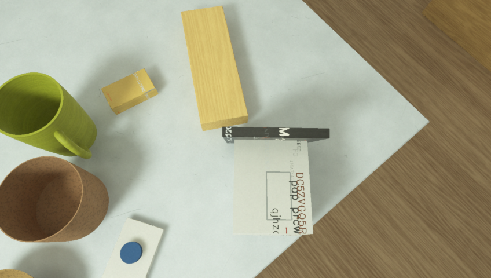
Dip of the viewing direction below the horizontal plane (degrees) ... 71
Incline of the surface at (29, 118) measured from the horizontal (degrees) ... 85
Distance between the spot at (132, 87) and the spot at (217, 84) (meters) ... 0.13
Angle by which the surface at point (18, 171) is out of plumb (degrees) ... 0
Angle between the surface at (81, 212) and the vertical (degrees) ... 0
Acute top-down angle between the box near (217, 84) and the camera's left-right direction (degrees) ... 78
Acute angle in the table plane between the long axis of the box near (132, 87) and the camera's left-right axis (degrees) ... 31
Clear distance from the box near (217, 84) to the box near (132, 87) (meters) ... 0.06
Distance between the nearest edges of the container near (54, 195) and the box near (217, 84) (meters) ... 0.16
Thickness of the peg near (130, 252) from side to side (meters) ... 0.03
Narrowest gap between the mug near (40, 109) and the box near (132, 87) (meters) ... 0.03
